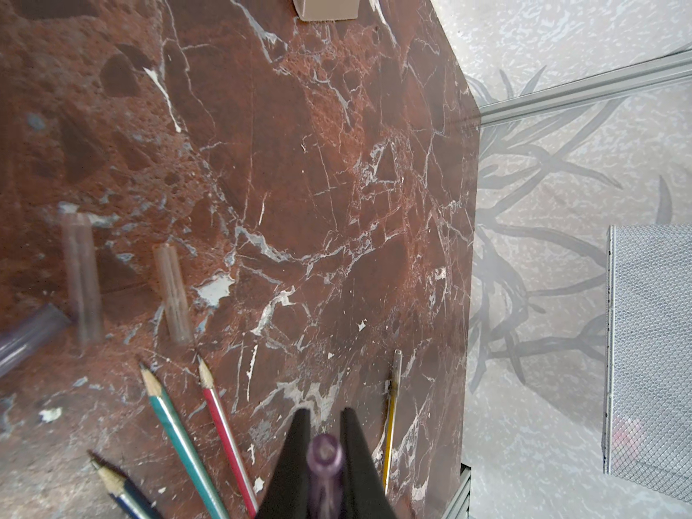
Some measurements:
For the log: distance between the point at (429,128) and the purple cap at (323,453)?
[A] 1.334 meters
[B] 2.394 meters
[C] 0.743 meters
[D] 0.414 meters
[D] 0.414 meters
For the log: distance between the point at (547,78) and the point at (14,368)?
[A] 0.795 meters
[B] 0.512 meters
[A] 0.795 meters
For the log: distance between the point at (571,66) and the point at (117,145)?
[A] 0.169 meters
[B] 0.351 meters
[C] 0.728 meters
[C] 0.728 meters
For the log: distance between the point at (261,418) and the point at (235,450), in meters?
0.024 meters.
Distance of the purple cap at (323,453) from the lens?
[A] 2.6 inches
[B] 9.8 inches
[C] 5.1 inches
[A] 2.6 inches
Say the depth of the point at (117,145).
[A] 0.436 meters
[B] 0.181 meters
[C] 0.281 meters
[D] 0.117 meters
[D] 0.117 meters
